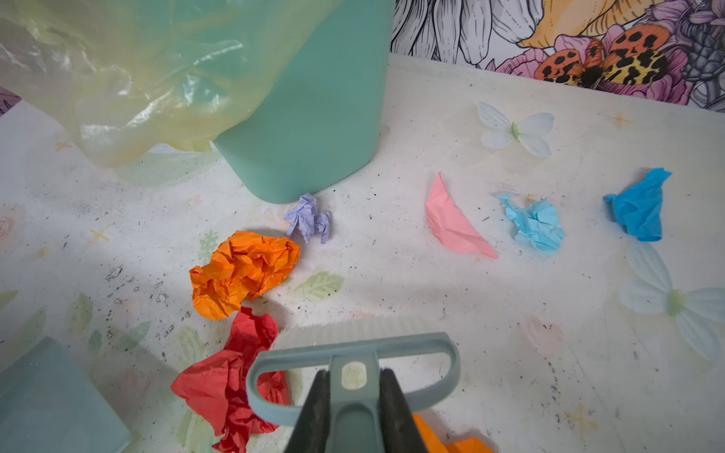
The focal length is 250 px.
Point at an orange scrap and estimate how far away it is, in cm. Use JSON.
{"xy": [255, 260], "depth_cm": 26.8}
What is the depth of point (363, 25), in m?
0.183
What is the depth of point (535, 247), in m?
0.267
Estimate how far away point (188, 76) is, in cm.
11.4
